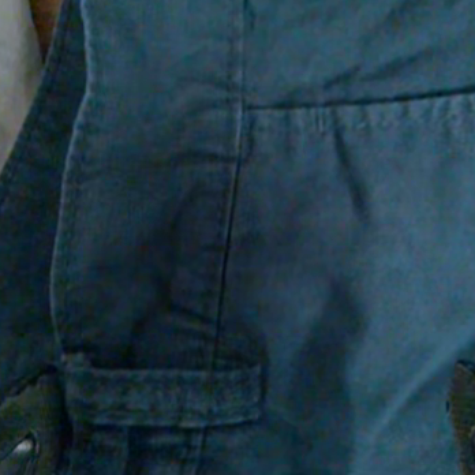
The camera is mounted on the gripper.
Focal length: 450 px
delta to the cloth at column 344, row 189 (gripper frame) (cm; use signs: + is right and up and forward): [+3, +2, +6]
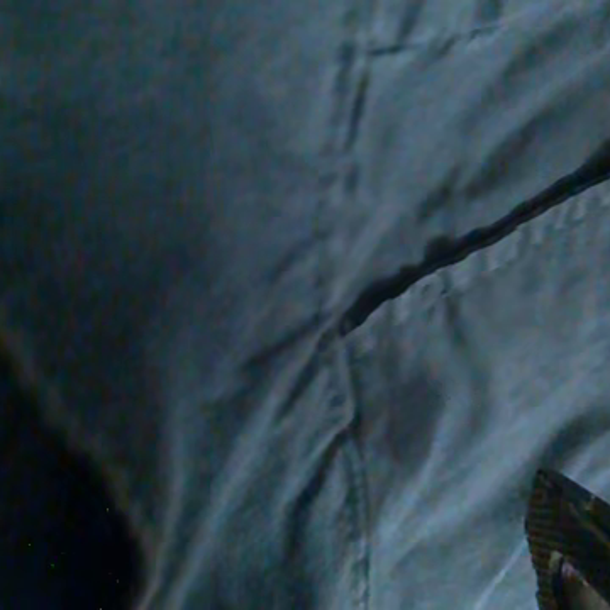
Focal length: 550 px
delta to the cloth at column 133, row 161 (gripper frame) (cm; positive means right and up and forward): [-3, +5, +2]
